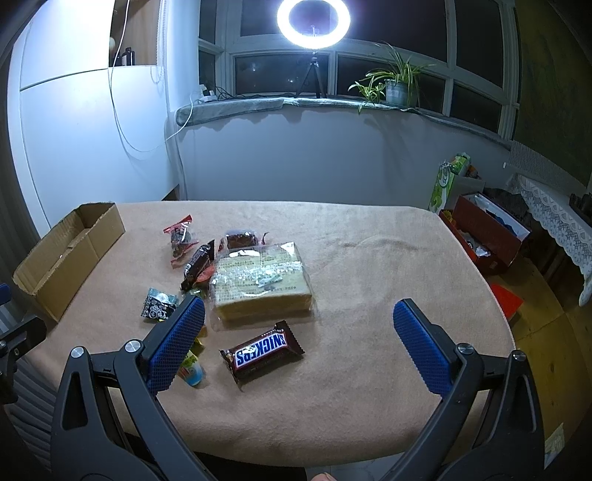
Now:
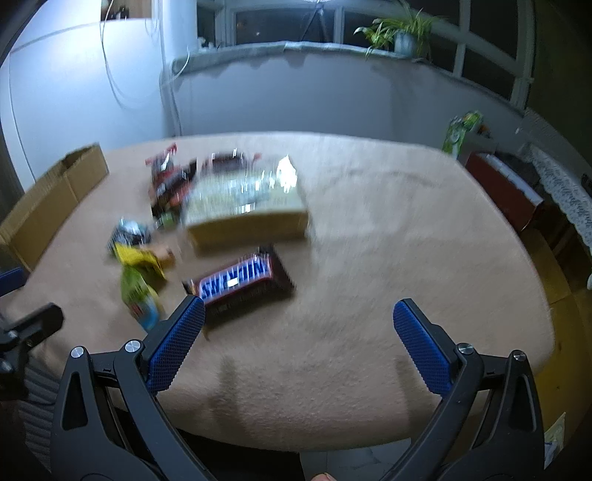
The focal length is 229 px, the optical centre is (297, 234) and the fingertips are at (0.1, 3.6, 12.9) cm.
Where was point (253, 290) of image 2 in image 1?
[274, 356]
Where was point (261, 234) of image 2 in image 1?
[275, 311]
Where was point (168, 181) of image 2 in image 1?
[192, 257]
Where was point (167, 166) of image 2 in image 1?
[186, 238]
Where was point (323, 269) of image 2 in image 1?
[324, 338]
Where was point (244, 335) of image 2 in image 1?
[269, 387]
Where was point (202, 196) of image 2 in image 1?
[227, 279]
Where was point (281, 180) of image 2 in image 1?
[289, 267]
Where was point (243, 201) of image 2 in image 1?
[261, 286]
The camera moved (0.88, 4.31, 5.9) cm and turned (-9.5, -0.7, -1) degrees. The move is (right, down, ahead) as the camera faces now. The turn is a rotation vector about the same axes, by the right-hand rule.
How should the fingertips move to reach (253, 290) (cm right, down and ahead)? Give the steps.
Match in image 1: (274, 356)
Lens distortion: too large to triangulate
Depth by eye ≈ 14.8 cm
Right of the camera = (x − centre x) × depth ÷ focal length = (253 − 297) × 14.8 ÷ 229 = -2.8 cm
Down from the camera = (y − centre y) × depth ÷ focal length = (290 − 234) × 14.8 ÷ 229 = 3.6 cm
From the fingertips = (right, down, depth) − fingertips = (-2.8, 3.6, 14.8) − (0.1, 3.6, 12.9) = (-2.9, 0.0, 1.9) cm
Between the fingers? no
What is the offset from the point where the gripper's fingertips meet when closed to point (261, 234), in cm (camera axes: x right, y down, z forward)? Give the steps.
Match in image 1: (275, 311)
Lens distortion: too large to triangulate
Depth by eye ≈ 19.3 cm
Right of the camera = (x − centre x) × depth ÷ focal length = (261 − 297) × 19.3 ÷ 229 = -3.0 cm
Down from the camera = (y − centre y) × depth ÷ focal length = (234 − 234) × 19.3 ÷ 229 = 0.0 cm
From the fingertips = (right, down, depth) − fingertips = (-3.0, 0.0, 19.3) − (0.1, 3.6, 12.9) = (-3.1, -3.6, 6.4) cm
Between the fingers? no
